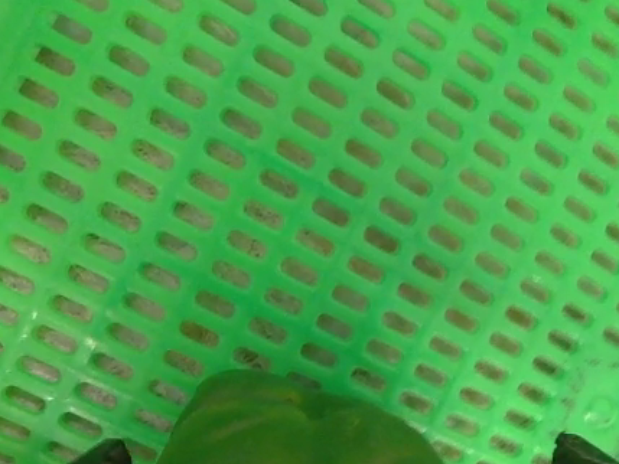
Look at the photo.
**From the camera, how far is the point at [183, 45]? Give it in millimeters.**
Close to 110 millimeters.

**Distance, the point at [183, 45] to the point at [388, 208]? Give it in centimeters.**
About 5.0 centimeters, straight-line.

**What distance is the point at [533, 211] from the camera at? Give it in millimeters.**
It's roughly 119 millimeters from the lens.

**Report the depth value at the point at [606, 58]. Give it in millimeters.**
I'd estimate 120 millimeters.

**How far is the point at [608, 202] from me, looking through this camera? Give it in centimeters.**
About 12.1 centimeters from the camera.

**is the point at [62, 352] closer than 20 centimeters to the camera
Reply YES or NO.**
YES

